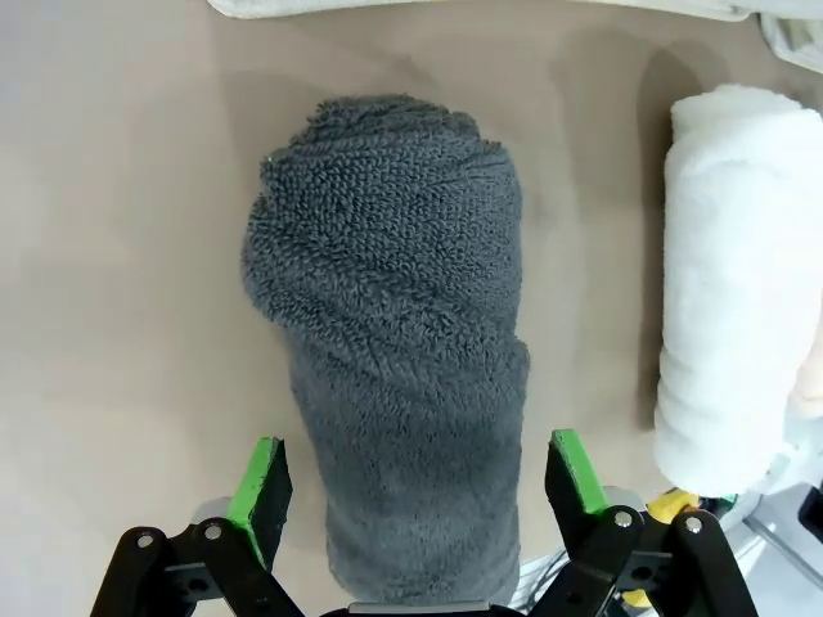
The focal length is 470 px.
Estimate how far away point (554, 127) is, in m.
0.178
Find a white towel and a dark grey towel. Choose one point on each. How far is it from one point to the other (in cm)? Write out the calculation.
White towel: at (733, 284), depth: about 16.6 cm
Dark grey towel: at (394, 348), depth: about 10.6 cm
Gap in the image plane: about 14.3 cm
Depth gap = 16.6 - 10.6 = 6.0 cm
Total distance = sqrt(gap in the image plane^2 + depth gap^2) = sqrt(14.3^2 + 6.0^2) = 15.5 cm
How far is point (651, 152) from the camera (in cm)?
19.7
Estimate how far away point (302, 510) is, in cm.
20.7
